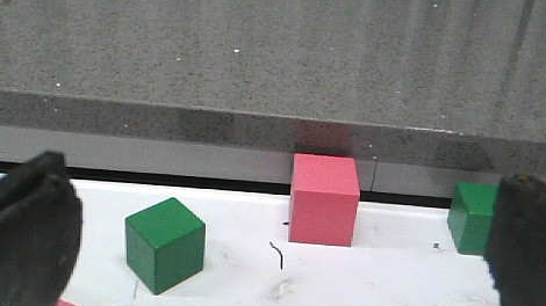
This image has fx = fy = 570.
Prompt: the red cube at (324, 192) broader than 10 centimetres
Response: no

